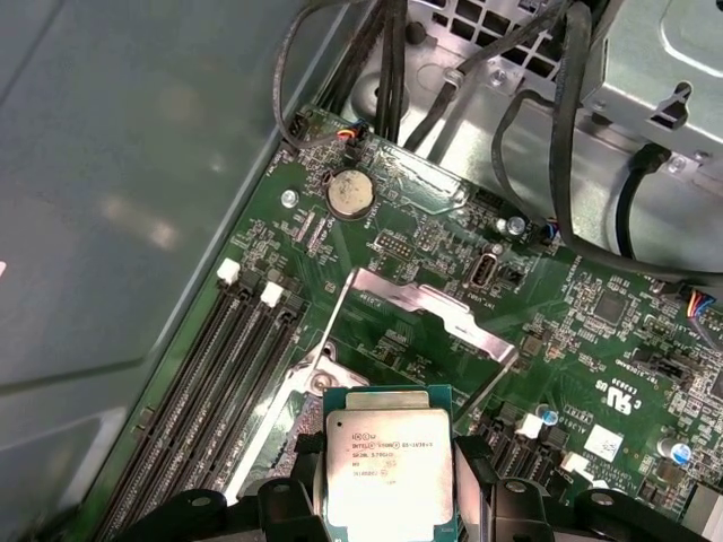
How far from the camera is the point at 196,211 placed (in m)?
0.168

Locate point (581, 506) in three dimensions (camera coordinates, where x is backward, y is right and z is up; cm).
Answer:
(-10.2, 5.1, -5.3)

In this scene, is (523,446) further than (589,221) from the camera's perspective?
No

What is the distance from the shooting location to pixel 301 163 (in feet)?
0.664

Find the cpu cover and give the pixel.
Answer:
(424, 298)

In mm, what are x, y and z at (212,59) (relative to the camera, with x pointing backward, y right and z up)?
(-131, -44, 65)

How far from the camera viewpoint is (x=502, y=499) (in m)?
0.102

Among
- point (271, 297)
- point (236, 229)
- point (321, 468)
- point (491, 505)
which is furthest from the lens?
point (236, 229)

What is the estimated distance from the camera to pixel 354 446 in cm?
14.8

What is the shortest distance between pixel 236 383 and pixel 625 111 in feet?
0.563

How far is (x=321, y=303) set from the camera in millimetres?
197

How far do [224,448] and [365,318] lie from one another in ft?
0.271

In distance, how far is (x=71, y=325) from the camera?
0.131 meters

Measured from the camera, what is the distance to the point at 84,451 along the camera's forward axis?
0.603 ft

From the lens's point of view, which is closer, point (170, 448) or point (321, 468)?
point (321, 468)

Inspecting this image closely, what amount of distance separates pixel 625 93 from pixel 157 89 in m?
0.123

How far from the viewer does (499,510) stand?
0.323 feet

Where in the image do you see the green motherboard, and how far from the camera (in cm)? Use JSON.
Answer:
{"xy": [571, 338], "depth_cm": 19.2}

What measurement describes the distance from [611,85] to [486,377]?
12.1 centimetres
